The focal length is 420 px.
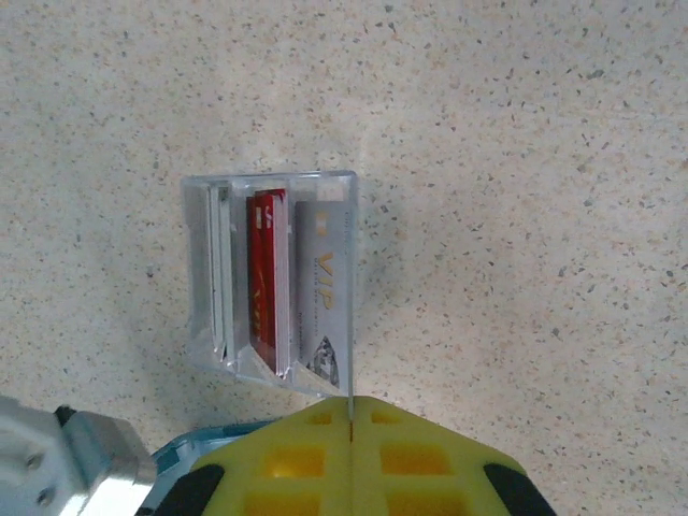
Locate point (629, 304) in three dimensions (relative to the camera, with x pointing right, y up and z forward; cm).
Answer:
(14.2, -2.1, 20.9)

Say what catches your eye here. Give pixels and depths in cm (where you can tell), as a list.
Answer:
- bench (516, 215): 21.8 cm
- cards (324, 291): 20.0 cm
- clear stand (199, 270)

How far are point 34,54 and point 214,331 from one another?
0.242 m

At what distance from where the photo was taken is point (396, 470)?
72mm

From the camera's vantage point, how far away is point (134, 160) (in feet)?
0.912

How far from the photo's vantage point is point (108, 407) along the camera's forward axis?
1.027 ft

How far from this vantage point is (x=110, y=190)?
28.7 cm

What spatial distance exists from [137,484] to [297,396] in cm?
11.5

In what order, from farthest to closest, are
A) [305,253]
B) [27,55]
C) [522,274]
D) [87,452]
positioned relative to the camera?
[27,55] → [522,274] → [305,253] → [87,452]

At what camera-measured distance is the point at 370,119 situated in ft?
0.762

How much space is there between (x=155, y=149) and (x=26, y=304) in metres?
0.170

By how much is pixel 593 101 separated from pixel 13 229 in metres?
0.393

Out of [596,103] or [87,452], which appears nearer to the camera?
[87,452]

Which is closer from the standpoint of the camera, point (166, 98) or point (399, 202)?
point (399, 202)

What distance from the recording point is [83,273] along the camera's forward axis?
30.3 cm

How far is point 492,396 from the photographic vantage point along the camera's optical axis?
23.3cm

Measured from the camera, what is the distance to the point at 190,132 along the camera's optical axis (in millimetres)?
264

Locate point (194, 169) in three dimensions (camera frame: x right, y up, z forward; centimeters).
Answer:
(-9.6, 5.9, 26.6)
